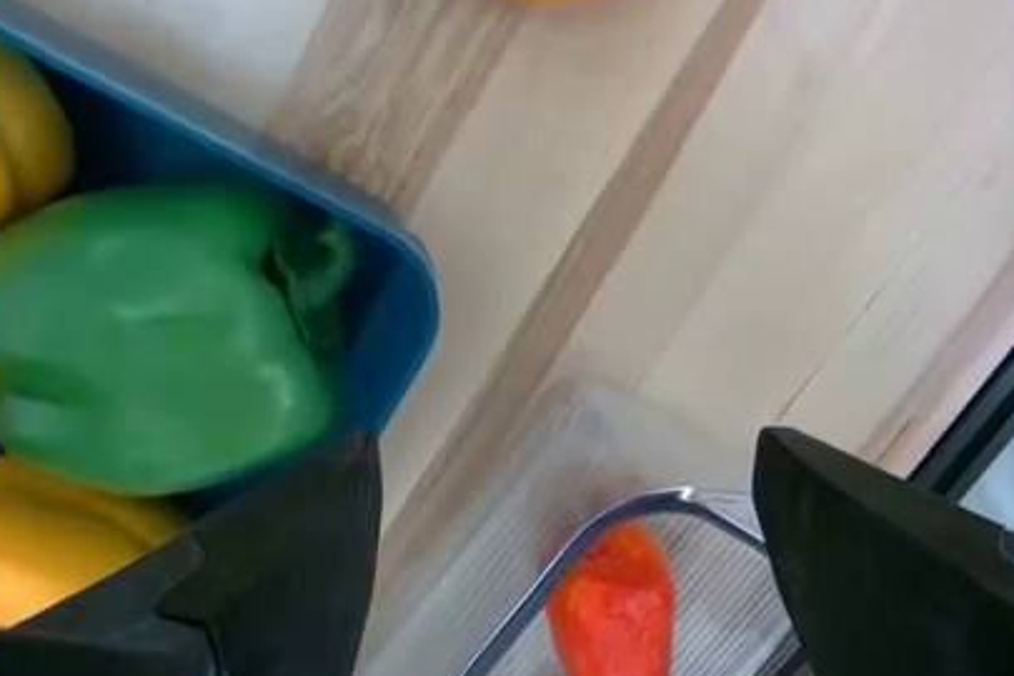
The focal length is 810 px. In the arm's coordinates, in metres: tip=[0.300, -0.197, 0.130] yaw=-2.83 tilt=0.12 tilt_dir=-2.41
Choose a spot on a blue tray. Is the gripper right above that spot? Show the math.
Blue tray: pixel (399, 334)
Where the gripper would land: (480, 257)
Offset right in the picture ≈ -0.024 m
Offset up in the picture ≈ -0.006 m
Picture right, in the arm's axes = (cos(yaw), sin(yaw)) = (cos(-2.83), sin(-2.83)) = (-0.952, -0.307)
Picture up, in the arm's axes = (-sin(yaw), cos(yaw)) = (0.307, -0.952)
Move = offset right × picture right + offset up × picture up = -0.024 × (-0.952, -0.307) + (-0.006) × (0.307, -0.952) = (0.021, 0.013) m
Goal = tip + move = (0.300, -0.197) + (0.021, 0.013) = (0.321, -0.184) m
Length of the move = √(0.021² + 0.013²) = 0.025 m
Lined up (within 0.02 m)? 0.025 ≥ 0.02, so no
